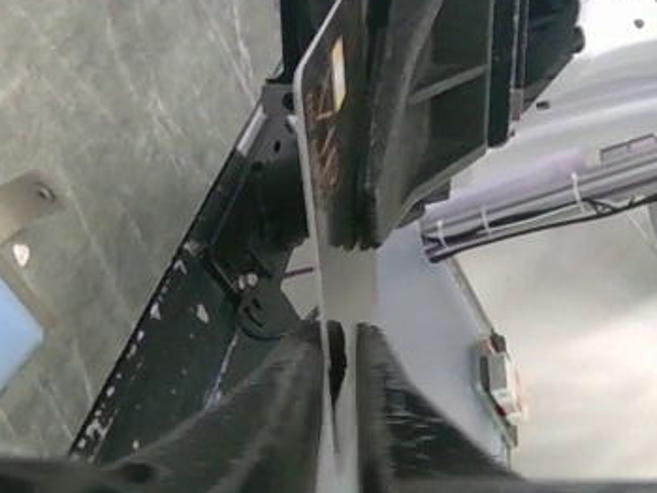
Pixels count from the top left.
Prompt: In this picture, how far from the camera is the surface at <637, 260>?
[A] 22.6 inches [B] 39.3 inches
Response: [B] 39.3 inches

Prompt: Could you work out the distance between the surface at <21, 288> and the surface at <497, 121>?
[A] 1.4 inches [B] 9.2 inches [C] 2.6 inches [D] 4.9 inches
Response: [B] 9.2 inches

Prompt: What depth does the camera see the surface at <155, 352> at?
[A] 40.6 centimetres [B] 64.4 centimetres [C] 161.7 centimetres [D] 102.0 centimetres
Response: [A] 40.6 centimetres

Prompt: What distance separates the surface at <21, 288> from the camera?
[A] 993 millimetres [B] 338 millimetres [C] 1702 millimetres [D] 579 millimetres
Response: [B] 338 millimetres

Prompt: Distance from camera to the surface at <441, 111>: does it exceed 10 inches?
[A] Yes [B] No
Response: [B] No

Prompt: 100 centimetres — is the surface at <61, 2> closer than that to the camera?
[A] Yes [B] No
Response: [A] Yes

